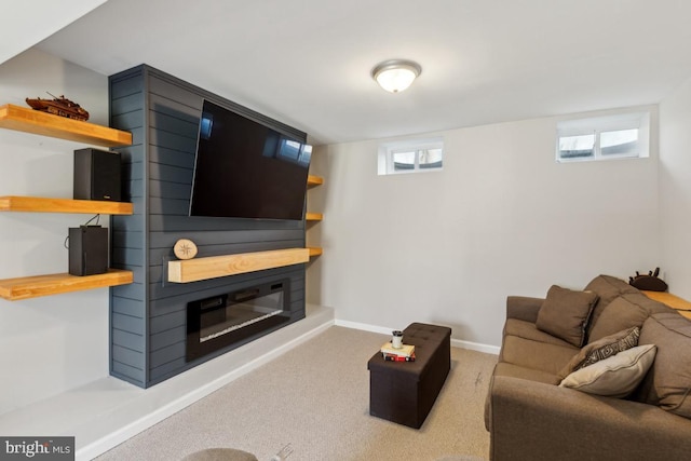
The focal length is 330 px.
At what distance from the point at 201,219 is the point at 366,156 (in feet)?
7.58

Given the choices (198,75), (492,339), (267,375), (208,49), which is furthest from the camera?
(492,339)

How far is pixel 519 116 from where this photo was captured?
3348mm

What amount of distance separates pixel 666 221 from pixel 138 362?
443 cm

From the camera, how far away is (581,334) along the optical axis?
2506 mm

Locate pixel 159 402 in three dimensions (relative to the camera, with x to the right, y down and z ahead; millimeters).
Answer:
(-1333, 1229, 2359)

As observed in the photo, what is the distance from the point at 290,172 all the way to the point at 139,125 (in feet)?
4.63

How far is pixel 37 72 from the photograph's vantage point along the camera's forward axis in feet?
7.13

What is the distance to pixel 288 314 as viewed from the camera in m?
3.91

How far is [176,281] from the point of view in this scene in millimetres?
2475

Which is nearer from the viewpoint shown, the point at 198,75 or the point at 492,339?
the point at 198,75

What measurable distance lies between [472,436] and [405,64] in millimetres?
2551

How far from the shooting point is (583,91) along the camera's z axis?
8.94 feet

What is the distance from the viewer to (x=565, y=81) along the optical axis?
2.54 meters

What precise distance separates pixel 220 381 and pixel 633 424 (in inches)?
108

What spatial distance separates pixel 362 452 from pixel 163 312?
1742 mm

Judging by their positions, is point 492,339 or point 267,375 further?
point 492,339

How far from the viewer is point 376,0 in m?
1.64

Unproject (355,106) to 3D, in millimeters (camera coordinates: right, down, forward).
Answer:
(97, -1176, 3123)

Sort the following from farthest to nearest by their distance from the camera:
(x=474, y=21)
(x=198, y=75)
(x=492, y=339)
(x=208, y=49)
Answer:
(x=492, y=339), (x=198, y=75), (x=208, y=49), (x=474, y=21)

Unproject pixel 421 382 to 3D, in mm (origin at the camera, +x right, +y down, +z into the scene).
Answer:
(526, 1053, 2279)

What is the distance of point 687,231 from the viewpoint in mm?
2494
